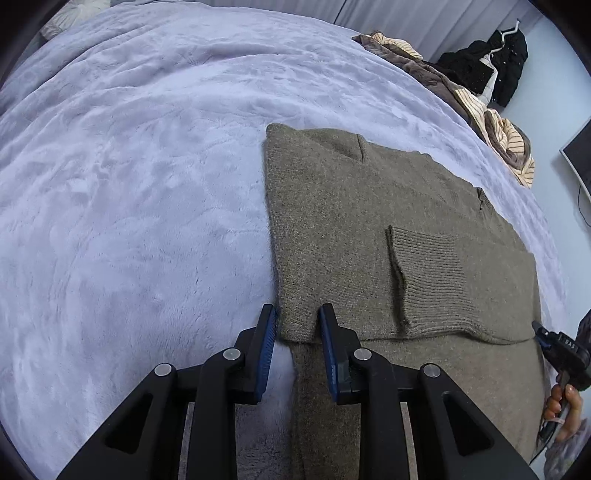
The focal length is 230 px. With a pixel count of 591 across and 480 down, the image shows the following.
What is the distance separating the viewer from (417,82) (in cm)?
42.9

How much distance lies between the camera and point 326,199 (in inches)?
5.80

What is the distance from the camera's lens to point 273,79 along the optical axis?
0.221 meters

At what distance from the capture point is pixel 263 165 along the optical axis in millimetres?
164

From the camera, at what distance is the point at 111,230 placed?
0.106 metres

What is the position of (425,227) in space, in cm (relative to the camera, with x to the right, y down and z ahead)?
(10.9, -2.1, 17.2)

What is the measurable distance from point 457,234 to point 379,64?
1.611 ft

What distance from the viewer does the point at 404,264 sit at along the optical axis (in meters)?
0.142

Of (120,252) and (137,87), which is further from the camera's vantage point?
(137,87)

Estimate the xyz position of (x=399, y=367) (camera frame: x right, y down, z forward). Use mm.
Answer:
(39, 44, 73)

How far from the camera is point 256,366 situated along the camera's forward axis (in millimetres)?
73

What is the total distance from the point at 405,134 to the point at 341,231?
22.7cm

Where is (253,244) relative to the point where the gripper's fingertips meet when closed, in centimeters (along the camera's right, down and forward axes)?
(-2.6, -3.9, 0.2)

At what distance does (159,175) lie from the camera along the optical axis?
0.434 feet

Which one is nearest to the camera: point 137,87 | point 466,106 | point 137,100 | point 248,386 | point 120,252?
point 248,386

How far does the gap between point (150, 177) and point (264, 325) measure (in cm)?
12.6

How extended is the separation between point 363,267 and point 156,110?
225mm

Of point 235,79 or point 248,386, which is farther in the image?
point 235,79

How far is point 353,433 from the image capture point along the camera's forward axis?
0.301 feet

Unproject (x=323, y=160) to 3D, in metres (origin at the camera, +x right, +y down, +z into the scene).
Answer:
(0.020, -0.069, 0.161)

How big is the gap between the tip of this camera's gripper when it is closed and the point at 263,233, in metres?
0.051

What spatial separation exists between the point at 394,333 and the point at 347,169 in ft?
0.415

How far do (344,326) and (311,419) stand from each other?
0.055 m

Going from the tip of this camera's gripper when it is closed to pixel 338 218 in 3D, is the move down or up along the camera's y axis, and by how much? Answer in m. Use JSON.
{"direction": "up", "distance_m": 0.057}

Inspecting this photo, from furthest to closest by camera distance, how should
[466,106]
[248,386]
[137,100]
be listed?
[466,106] → [137,100] → [248,386]

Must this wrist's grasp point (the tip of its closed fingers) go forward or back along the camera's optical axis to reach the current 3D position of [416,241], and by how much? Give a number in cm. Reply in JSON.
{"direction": "forward", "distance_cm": 2.4}
